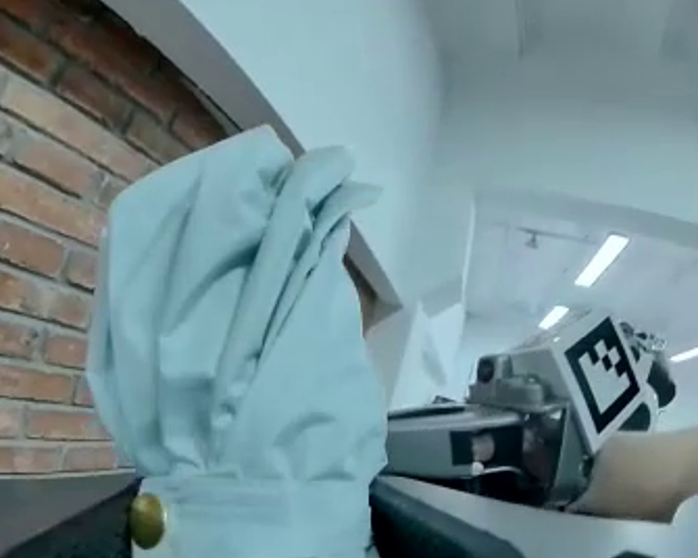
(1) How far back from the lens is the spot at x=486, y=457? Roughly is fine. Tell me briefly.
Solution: Looking through the camera, the spot at x=486, y=457 is about 16 centimetres away.
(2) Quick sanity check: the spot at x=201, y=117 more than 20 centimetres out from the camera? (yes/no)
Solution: Yes
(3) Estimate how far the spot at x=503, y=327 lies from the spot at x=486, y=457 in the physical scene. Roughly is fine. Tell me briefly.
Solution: Between the spot at x=486, y=457 and the spot at x=503, y=327, the distance is 581 centimetres.
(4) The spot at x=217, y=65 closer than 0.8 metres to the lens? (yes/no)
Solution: Yes
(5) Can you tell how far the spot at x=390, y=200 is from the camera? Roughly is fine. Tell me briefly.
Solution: The spot at x=390, y=200 has a depth from the camera of 113 centimetres.
